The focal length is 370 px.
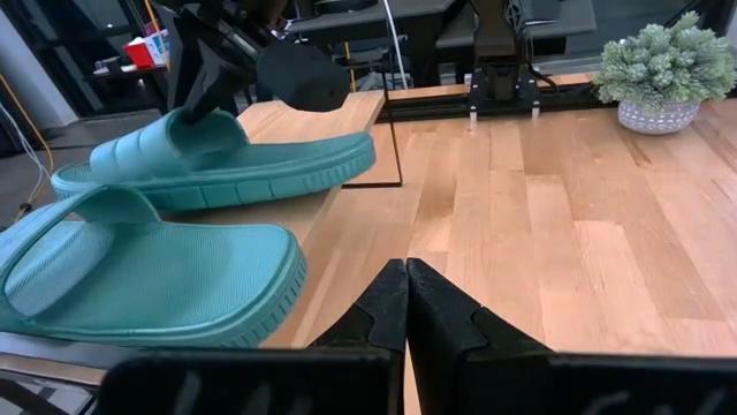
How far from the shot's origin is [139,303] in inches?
8.25

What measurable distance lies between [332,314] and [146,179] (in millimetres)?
213

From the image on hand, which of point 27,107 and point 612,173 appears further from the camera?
point 27,107

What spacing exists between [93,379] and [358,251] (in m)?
0.301

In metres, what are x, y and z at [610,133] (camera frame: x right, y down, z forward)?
(0.366, -0.120, 0.567)

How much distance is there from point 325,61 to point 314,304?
0.258 meters

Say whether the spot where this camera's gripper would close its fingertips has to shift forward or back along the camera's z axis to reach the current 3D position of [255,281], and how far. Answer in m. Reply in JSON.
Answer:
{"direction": "forward", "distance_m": 0.082}

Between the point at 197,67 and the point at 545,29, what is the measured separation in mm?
828

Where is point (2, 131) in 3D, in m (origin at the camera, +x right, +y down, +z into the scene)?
(-3.296, -0.711, 3.304)

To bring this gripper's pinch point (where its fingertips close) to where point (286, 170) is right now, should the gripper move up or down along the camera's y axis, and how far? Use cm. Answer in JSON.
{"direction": "up", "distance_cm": 4.8}

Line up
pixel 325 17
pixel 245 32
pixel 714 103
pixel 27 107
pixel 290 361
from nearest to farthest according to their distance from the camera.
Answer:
pixel 290 361 → pixel 245 32 → pixel 714 103 → pixel 325 17 → pixel 27 107

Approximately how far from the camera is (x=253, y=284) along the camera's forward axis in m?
0.190

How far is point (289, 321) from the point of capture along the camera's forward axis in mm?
390

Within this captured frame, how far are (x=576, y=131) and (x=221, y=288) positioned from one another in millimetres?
584

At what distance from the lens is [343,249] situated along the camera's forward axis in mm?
466

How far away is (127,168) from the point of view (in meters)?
0.278

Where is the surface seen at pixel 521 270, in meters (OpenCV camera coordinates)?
(0.156, 0.061, 0.389)

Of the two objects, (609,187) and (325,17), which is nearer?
(609,187)

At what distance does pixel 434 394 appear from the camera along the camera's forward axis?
74mm

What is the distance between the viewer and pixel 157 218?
0.270 meters

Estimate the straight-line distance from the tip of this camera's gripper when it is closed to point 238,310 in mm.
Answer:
107

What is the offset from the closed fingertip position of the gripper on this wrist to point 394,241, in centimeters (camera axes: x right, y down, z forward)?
(1.7, 1.8, 35.1)

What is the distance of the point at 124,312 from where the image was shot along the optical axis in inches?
8.13

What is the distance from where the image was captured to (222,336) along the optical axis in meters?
0.184

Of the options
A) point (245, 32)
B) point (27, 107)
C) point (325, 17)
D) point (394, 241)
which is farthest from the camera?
point (27, 107)

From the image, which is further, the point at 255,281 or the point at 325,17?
the point at 325,17

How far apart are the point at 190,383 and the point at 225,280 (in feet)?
0.592
